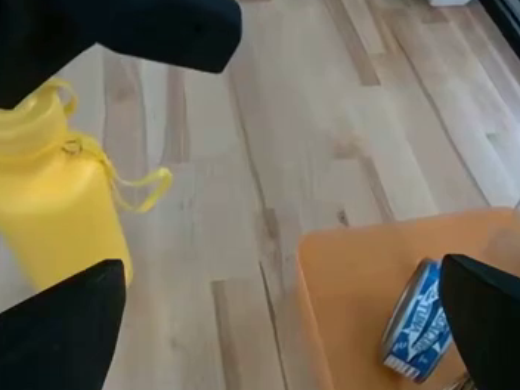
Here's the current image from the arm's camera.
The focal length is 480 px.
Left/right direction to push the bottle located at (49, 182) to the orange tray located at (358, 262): right.
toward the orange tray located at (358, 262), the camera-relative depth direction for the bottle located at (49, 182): farther
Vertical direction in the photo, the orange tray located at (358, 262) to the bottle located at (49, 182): up.
